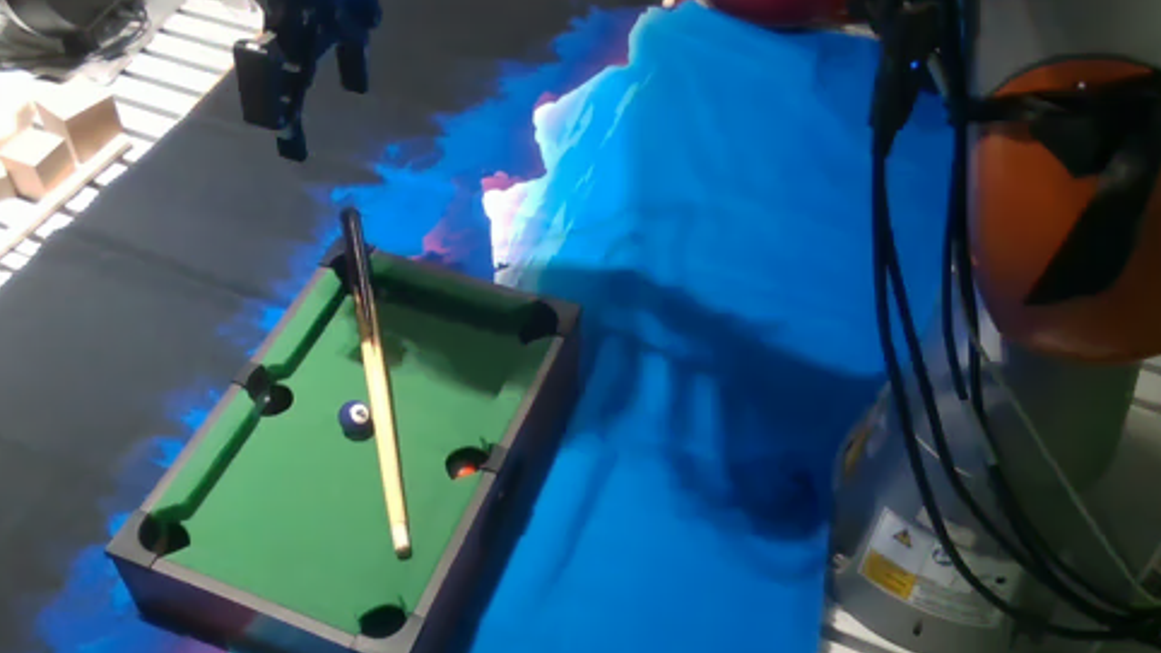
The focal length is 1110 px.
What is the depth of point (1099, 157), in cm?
46.3
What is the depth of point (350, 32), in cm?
79.0
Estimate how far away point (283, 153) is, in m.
0.791
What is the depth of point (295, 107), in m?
0.763
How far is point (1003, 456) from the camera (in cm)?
64.9
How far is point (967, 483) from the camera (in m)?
0.663
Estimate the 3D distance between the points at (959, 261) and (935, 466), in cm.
18.3
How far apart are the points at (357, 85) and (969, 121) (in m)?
0.475
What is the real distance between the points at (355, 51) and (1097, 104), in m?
0.519
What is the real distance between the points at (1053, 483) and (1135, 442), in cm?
5.3
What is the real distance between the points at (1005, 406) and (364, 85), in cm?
50.0
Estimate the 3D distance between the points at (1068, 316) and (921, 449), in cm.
20.3
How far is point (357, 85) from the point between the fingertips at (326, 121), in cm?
4.3
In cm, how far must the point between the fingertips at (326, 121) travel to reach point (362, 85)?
4.4
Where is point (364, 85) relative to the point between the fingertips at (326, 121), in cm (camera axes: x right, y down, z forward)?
2.7, -3.1, 1.6
